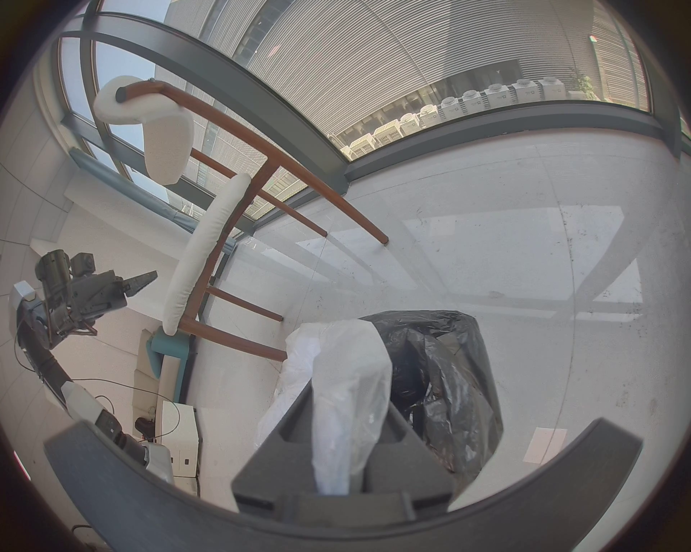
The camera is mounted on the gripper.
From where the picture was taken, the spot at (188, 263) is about 0.251 m away.
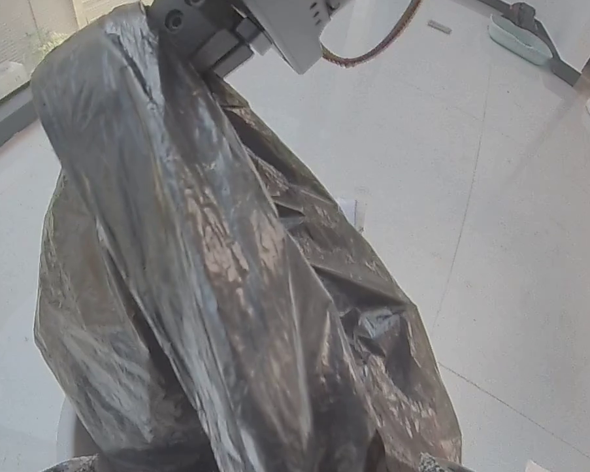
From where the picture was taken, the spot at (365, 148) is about 0.749 m away.
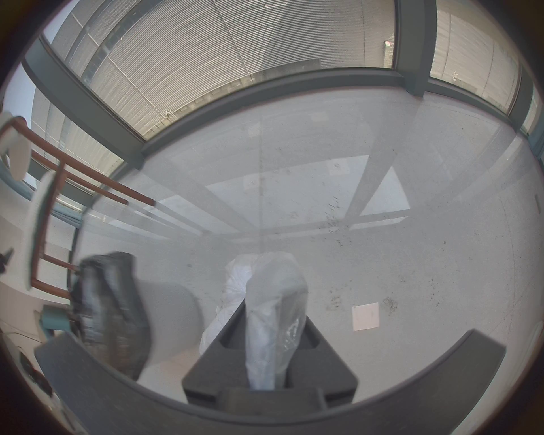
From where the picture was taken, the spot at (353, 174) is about 0.302 m away.
